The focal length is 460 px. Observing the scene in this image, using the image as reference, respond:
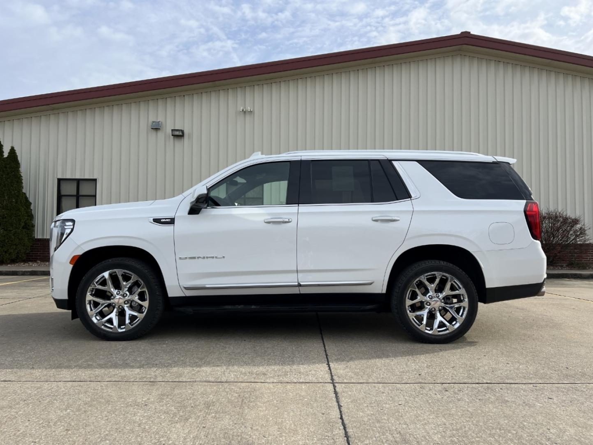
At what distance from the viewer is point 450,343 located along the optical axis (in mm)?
4711

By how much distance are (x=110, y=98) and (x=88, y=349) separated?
1118 cm

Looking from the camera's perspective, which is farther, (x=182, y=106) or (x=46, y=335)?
(x=182, y=106)

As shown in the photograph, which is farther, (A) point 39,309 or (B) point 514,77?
(B) point 514,77

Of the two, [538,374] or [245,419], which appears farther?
[538,374]

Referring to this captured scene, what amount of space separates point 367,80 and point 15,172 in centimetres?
1068

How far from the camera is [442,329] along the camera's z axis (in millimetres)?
4648

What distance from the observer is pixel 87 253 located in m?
4.72

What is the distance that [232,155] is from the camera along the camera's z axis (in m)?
14.0

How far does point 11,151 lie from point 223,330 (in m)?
11.6

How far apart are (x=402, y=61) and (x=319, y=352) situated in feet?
39.1

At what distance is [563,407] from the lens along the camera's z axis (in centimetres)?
307

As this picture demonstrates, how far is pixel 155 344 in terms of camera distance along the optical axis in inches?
181

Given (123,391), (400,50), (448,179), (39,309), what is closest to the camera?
(123,391)

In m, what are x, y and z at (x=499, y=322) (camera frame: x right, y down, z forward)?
(2.52, 1.24, 5.75)

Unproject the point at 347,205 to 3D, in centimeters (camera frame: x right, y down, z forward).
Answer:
(52, -17, 471)

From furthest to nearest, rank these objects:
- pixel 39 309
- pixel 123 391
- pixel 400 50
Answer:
pixel 400 50 → pixel 39 309 → pixel 123 391

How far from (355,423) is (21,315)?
205 inches

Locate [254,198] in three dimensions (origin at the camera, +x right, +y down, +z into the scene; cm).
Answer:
(-43, -25, 481)

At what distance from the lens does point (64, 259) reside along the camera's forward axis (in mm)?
4649

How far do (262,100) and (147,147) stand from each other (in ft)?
12.4

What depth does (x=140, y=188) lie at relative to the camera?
1401cm

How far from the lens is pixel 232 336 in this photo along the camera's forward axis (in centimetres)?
499
